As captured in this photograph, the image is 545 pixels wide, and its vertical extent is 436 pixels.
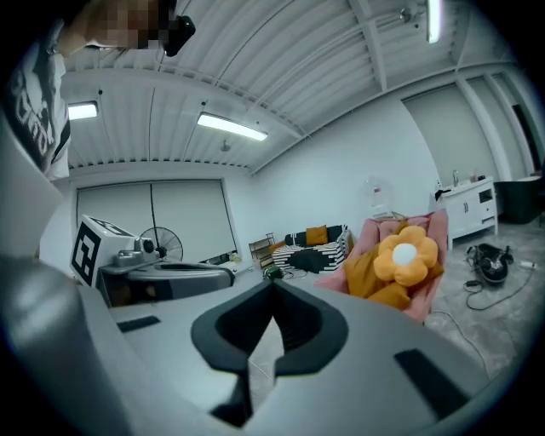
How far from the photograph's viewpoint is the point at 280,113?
76.56 inches

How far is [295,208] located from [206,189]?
2.235 metres

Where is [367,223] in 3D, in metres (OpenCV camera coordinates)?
(0.770, 0.069, 0.896)

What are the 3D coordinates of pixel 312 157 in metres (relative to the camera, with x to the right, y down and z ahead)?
(0.863, -1.246, 2.584)

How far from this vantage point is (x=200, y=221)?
266.9 centimetres

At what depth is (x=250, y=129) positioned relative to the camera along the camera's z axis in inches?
69.48

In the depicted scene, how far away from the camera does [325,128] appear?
227.3cm

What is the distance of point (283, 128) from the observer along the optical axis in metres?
2.115

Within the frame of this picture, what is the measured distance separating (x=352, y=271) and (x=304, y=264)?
1675mm

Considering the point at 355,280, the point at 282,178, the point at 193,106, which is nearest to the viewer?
the point at 355,280

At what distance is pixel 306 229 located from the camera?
9.191 feet

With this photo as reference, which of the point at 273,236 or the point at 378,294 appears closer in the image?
the point at 378,294

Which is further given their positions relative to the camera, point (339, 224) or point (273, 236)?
point (273, 236)

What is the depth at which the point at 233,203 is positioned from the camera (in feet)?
10.518

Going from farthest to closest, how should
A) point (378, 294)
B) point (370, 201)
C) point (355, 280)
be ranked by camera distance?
point (370, 201) → point (355, 280) → point (378, 294)

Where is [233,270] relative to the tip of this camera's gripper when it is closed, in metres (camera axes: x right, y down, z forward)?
(-0.834, 1.151, 2.477)

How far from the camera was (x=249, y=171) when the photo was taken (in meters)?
3.806

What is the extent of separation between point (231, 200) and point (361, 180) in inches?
114.93

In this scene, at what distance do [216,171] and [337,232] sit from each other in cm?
313.4

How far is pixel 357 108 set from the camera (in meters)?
1.755

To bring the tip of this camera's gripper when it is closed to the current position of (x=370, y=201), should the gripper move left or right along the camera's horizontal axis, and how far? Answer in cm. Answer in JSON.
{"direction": "right", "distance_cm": 166.2}

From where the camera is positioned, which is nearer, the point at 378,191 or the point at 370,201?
the point at 378,191

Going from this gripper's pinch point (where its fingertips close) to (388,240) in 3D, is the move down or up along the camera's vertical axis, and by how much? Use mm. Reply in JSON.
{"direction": "down", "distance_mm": 82}

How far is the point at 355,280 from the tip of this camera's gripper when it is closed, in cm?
80.6

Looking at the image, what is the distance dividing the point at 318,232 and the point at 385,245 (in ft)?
6.706

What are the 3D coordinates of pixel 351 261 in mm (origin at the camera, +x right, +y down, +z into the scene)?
(535, 319, 759)
